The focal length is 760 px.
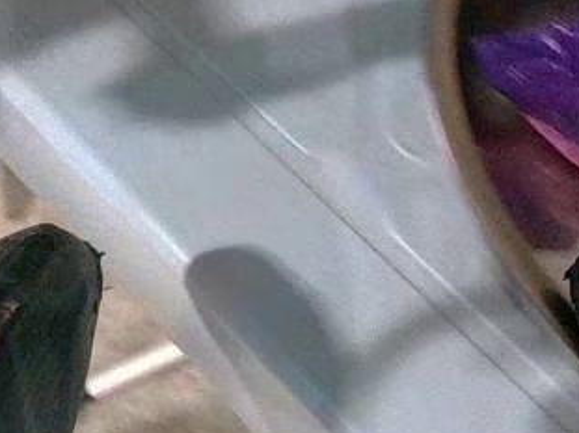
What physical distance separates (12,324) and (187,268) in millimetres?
62

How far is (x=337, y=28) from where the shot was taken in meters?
0.167

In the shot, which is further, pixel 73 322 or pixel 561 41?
pixel 561 41

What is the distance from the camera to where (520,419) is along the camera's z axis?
128 millimetres

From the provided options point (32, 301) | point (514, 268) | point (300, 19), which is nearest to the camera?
point (32, 301)

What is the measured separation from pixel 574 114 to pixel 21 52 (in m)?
0.107

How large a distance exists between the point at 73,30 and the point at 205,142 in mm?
38

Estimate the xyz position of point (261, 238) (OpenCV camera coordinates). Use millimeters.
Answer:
(-5, 4, 137)

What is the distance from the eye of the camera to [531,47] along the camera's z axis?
14.5cm

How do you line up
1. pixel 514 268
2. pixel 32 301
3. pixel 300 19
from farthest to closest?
pixel 300 19 > pixel 514 268 > pixel 32 301

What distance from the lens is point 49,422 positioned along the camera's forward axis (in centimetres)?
8.4

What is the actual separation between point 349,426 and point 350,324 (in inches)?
0.70

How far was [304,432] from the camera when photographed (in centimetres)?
13.1

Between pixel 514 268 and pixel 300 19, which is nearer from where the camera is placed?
pixel 514 268

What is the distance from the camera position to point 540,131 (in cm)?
14.4

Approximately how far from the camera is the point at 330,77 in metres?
0.160

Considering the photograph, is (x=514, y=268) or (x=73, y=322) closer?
(x=73, y=322)

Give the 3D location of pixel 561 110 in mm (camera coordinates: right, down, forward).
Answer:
(51, -20, 141)

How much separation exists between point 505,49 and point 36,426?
0.110 meters

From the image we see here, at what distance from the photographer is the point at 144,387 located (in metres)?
0.835

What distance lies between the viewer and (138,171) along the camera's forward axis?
0.460ft

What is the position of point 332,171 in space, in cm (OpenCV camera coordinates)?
(0.8, -0.9, 14.8)

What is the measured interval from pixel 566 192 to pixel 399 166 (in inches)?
1.28
